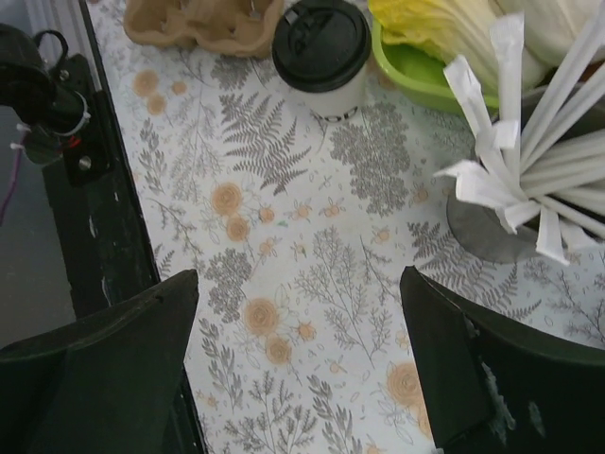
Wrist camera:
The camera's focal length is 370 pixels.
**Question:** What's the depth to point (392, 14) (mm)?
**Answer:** 340 mm

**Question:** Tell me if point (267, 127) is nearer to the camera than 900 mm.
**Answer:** yes

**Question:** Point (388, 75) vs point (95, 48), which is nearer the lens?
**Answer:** point (388, 75)

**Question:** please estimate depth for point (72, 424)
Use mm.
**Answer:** 70 mm

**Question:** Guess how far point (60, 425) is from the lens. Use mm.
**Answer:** 67 mm

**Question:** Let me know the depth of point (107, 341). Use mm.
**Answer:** 81 mm

